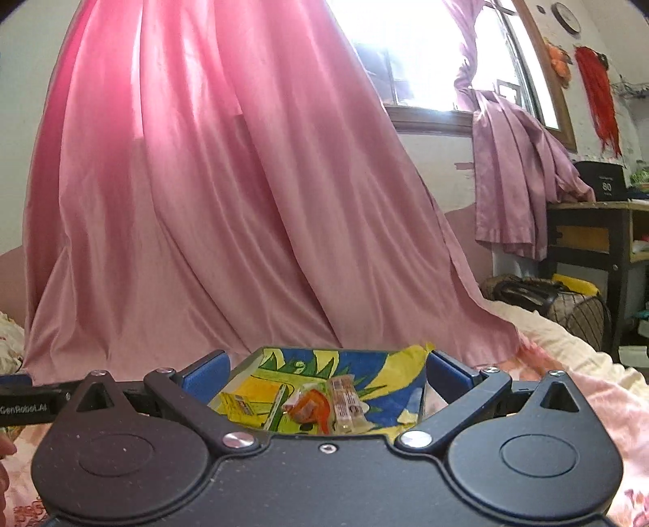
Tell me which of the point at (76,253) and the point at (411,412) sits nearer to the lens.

point at (411,412)

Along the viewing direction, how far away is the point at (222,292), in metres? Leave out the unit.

0.650

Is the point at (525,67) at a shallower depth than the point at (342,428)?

no

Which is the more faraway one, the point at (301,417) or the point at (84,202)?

point at (84,202)

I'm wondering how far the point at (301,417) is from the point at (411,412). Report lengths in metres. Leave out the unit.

0.158

